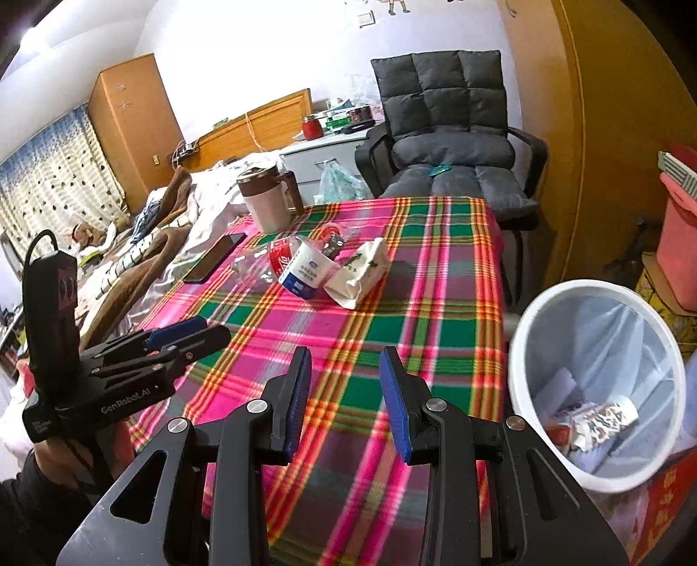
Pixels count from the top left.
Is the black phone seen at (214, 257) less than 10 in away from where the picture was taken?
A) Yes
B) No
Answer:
B) No
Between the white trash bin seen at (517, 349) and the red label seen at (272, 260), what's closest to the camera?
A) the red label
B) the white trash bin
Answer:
B) the white trash bin
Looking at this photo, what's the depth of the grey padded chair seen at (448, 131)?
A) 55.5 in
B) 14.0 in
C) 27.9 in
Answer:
C) 27.9 in
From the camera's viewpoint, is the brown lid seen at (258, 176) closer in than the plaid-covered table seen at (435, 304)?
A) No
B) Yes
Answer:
A) No
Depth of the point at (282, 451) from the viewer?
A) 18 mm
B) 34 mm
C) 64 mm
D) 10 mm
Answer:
C) 64 mm
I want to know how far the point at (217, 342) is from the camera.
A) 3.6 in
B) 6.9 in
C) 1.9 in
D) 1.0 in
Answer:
B) 6.9 in
